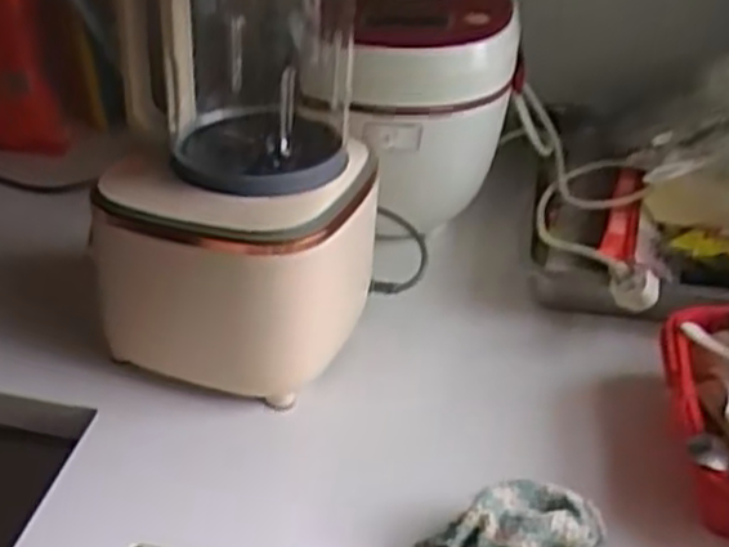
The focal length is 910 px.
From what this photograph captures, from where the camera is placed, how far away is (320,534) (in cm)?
74.3

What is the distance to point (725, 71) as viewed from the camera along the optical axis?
3.243ft

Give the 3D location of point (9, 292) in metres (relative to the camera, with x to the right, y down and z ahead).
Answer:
(-0.368, 0.017, 0.910)

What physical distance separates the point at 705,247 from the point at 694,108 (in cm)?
17.4

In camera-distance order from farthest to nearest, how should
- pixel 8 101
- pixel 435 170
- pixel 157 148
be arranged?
pixel 8 101
pixel 435 170
pixel 157 148

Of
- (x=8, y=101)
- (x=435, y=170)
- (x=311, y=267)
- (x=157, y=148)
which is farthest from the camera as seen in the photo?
(x=8, y=101)

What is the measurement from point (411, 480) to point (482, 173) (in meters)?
0.330

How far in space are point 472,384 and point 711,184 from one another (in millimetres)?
326

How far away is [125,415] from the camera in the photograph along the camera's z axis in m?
0.727

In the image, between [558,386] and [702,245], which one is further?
[702,245]

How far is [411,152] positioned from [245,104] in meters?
0.182

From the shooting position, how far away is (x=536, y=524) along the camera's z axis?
0.593m

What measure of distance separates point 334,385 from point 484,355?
0.151m

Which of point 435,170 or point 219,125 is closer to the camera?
point 219,125

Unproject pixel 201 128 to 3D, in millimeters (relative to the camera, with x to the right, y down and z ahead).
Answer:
(-136, -119, 769)

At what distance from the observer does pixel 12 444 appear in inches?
30.74

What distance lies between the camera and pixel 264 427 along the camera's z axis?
740mm

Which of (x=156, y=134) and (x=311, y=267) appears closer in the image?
(x=311, y=267)

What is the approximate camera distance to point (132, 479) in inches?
28.80

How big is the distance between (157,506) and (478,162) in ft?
1.470

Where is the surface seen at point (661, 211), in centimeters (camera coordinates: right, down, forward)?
(28.0, -5.4, 99.3)

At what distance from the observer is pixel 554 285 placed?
0.869m

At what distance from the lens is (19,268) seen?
92.3 cm
